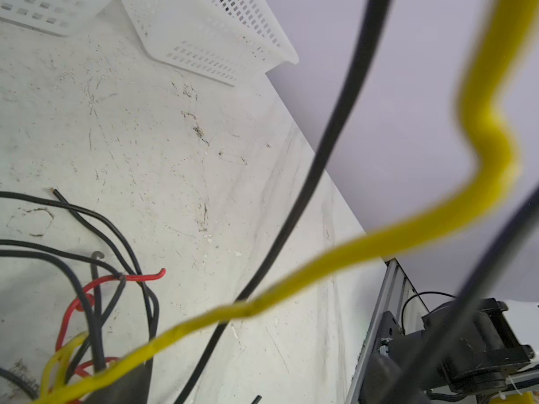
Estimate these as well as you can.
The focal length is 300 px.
**Question:** up or down in the picture so the gripper points at the white basket located at [203, 18]
Format: JSON
**Answer:** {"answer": "up"}

**Question:** How much reach is still needed along the approach axis to get level with the white basket located at [203, 18]? Report lengths in centimetres. Format: JSON
**Answer:** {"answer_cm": 30.1}

**Question:** How far apart sideways are the gripper tips and the white basket located at [203, 18], and in what direction? Report lengths in centimetres. Format: JSON Use signs: + is right.
**Answer:** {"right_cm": -5.4}

